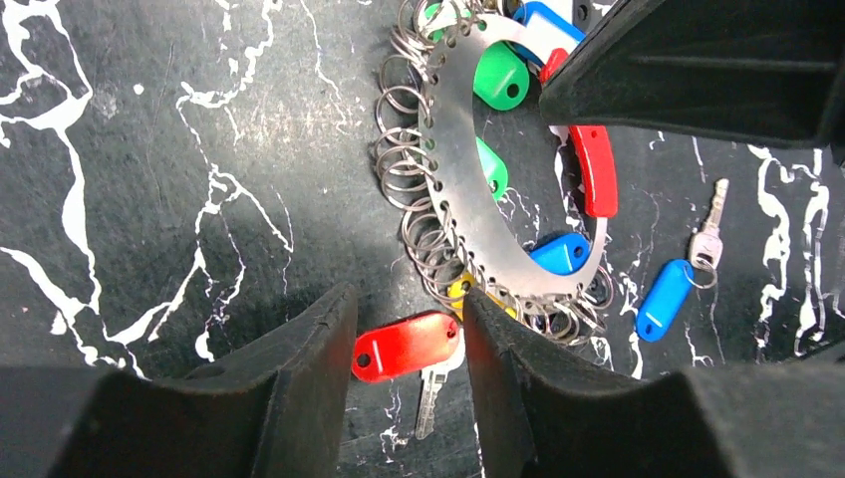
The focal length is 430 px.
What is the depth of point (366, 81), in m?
0.168
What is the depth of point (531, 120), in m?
0.195
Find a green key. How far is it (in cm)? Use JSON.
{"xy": [500, 85], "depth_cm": 18.1}
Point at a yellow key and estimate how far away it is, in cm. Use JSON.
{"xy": [452, 291], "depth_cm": 18.8}
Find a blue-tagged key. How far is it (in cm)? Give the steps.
Pixel: (673, 284)
Edge pixels: (642, 337), (687, 261)
Size in pixels = √((687 - 642)² + (337 - 261)²) = 88 px
True size ≈ 4.9 cm
Distance from the camera = focal length · true size / size in pixels = 430 · 4.9 / 88 = 23.9 cm
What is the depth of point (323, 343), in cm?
9.4
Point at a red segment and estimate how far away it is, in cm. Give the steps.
Pixel: (397, 349)
Edge pixels: (396, 323), (413, 372)
Size in pixels = √((413 - 396)² + (372 - 323)²) = 52 px
True size ≈ 2.2 cm
Distance from the camera = focal length · true size / size in pixels = 430 · 2.2 / 52 = 18.2 cm
